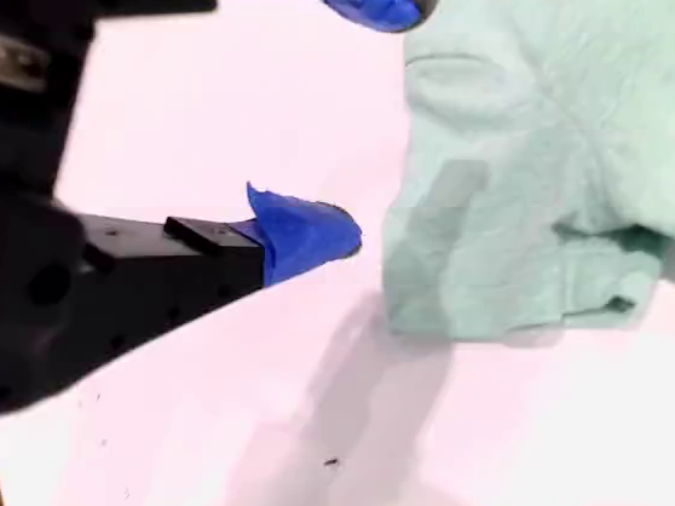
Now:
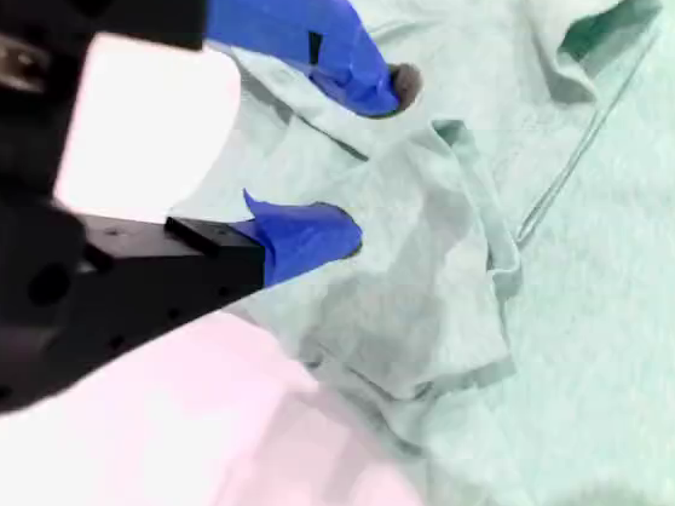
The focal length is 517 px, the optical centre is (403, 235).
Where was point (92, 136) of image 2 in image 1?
[292, 54]
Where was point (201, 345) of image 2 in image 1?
[375, 240]
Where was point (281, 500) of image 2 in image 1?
[455, 414]
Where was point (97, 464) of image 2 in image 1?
[229, 350]
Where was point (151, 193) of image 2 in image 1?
[345, 99]
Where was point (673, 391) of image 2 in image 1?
out of view
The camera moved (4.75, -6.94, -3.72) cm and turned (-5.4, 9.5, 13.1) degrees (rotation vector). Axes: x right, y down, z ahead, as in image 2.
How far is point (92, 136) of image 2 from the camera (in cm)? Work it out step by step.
Match in image 1: (292, 54)
Lens distortion: too large to triangulate
Estimated depth: about 37.6 cm
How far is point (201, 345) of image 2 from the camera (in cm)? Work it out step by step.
Match in image 1: (375, 240)
Lens distortion: too large to triangulate
Estimated depth: about 25.2 cm
